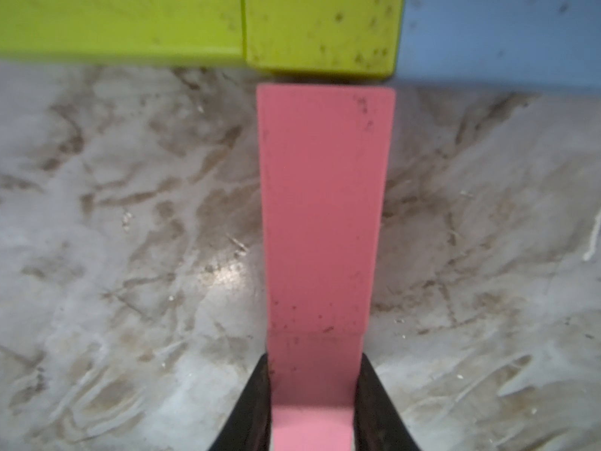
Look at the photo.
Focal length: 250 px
Question: What's the z-distance of point (219, 344) from the camera? Roughly is fine.
Answer: 96 millimetres.

Question: What's the z-distance of point (32, 306) from the camera? Roughly is fine.
Answer: 94 millimetres.

Question: What's the z-distance of point (108, 92) from the camera? Roughly is fine.
Answer: 67 millimetres.

Question: What's the z-distance of point (313, 21) from the camera? Roughly is fine.
Answer: 47 millimetres.

